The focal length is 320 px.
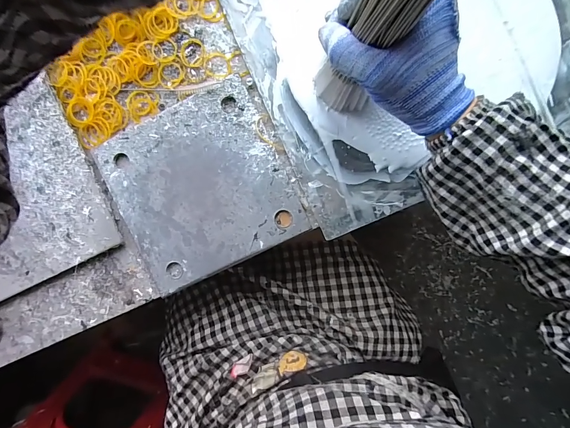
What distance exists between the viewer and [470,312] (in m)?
1.07

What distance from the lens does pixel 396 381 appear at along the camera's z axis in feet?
1.25

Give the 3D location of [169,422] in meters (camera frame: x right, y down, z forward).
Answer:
(-0.159, 0.284, 0.429)

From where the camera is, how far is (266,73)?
353mm

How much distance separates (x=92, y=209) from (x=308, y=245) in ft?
0.93

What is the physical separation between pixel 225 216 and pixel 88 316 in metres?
0.21

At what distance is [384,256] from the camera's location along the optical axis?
106.5 cm

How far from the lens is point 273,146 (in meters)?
0.36

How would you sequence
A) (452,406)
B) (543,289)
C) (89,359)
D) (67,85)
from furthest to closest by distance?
(89,359), (452,406), (67,85), (543,289)

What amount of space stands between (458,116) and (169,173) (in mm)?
284

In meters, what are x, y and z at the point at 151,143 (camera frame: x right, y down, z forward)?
(-0.152, -0.081, 0.355)

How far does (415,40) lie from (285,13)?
172 mm

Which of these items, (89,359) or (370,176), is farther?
(89,359)

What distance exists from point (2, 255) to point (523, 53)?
0.61 meters

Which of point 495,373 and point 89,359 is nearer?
point 89,359

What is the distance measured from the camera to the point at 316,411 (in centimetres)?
30.6

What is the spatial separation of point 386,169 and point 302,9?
0.19 m

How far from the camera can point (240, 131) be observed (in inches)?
14.02

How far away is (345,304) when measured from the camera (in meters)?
0.45

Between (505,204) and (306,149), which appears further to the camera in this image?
(306,149)

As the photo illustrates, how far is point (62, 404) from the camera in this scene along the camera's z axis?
0.76 meters

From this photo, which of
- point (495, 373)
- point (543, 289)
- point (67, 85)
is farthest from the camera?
point (495, 373)

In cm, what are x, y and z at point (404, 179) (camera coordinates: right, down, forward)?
(12.8, -3.8, 36.3)
